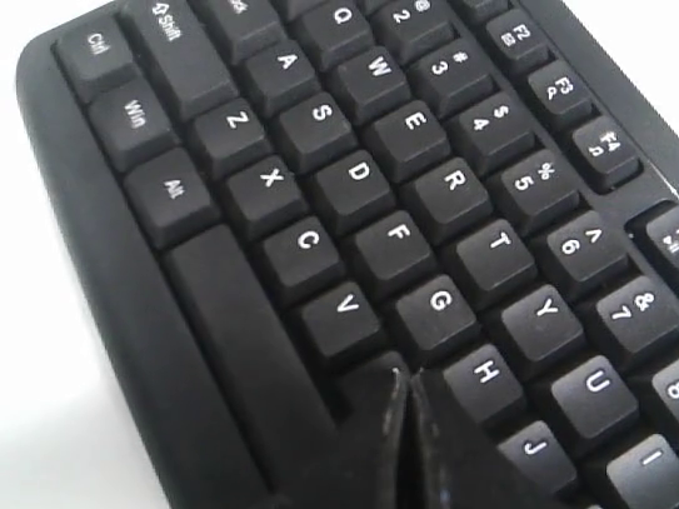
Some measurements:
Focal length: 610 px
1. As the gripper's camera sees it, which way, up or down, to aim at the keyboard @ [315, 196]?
Should be up.
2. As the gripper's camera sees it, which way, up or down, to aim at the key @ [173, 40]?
Should be up.
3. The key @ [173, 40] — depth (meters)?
Its depth is about 0.163 m.
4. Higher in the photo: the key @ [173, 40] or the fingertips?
The key @ [173, 40] is higher in the photo.
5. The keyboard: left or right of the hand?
Confirmed: left.
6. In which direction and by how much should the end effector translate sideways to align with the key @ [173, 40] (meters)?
Around 0.060 m to the left.
